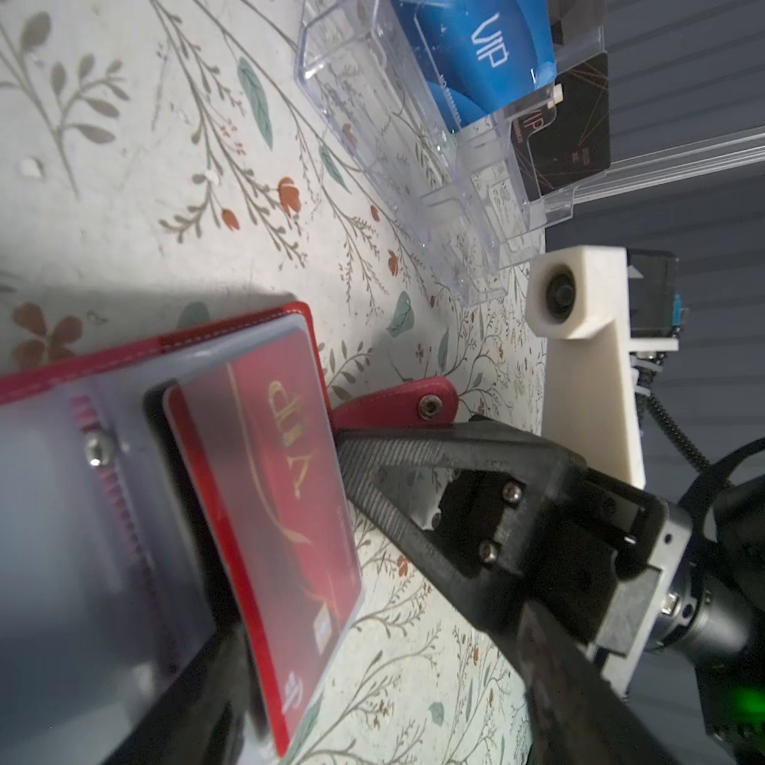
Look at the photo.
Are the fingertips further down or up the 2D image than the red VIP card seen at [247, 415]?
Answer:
down
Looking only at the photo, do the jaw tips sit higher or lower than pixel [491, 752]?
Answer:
higher
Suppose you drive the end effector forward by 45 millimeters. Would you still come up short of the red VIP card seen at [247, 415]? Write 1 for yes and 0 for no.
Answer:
0
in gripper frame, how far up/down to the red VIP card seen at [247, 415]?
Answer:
up: 37 millimeters
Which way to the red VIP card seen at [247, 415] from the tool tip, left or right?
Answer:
left
